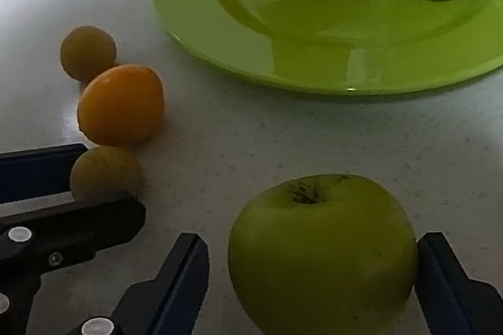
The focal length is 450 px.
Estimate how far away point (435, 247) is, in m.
0.104
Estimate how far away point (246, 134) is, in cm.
17.8
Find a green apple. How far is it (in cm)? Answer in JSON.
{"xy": [323, 251], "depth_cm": 9.5}
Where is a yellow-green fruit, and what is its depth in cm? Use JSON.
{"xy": [88, 51], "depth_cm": 19.4}
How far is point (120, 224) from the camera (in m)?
0.135
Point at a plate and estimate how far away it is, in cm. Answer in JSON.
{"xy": [350, 32], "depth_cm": 20.6}
